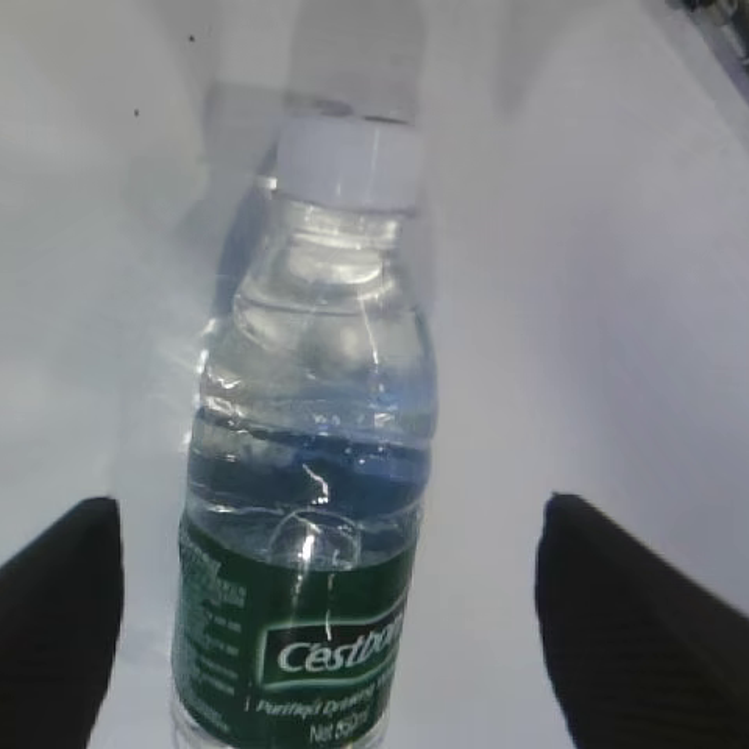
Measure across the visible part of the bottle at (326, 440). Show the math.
Physical size ≈ 5.6 cm
Edges: (195, 422), (428, 454)
Size in the image = sqrt((428 - 195)^2 + (454 - 422)^2) = 235 px
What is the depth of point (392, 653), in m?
0.198
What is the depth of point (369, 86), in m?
0.190
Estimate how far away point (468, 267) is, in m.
0.206
